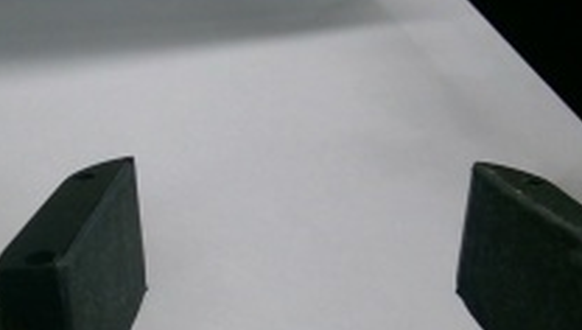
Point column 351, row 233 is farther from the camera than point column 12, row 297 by 18.3 cm.
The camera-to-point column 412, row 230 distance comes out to 28.2 cm.
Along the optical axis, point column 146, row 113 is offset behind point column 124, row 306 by 13.9 cm.
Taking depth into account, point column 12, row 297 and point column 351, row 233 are 19.3 cm apart.
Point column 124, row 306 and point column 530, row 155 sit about 35.8 cm from each other.
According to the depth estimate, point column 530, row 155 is 40.5 cm from the camera.
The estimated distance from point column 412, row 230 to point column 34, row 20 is 18.4 cm.
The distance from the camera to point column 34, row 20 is 23.8 cm.
